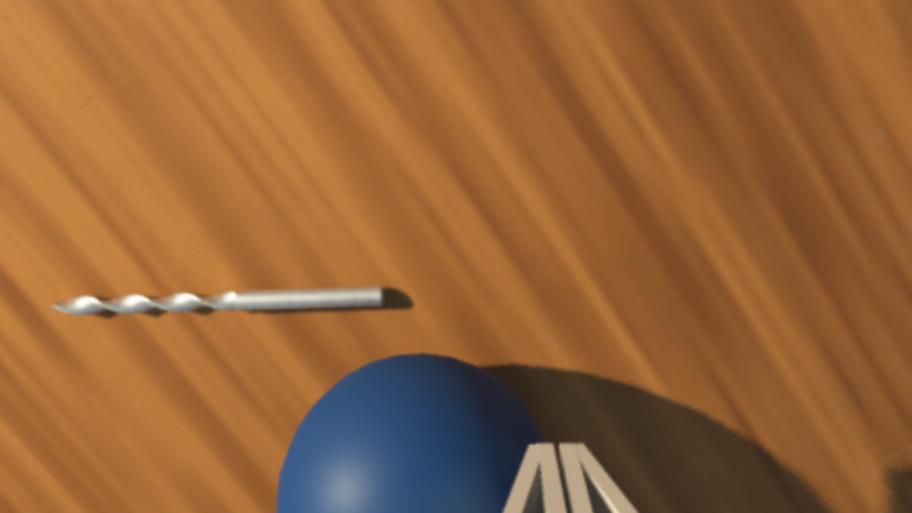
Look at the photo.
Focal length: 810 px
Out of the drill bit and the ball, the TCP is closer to the ball.
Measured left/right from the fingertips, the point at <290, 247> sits 4.3 centimetres to the left.
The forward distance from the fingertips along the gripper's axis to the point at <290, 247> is 3.9 centimetres.
